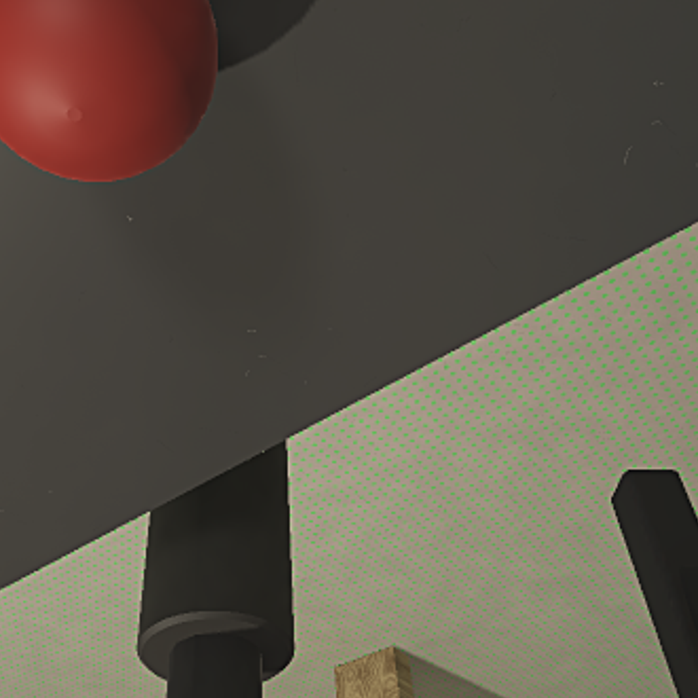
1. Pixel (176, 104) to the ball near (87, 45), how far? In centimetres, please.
about 2.6 centimetres
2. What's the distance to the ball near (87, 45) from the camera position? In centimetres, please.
about 20.0 centimetres
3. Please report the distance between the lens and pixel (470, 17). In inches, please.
about 10.6 inches
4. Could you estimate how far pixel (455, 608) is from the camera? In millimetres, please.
about 1911 millimetres
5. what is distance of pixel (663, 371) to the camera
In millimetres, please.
about 1448 millimetres
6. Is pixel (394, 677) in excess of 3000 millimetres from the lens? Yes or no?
no
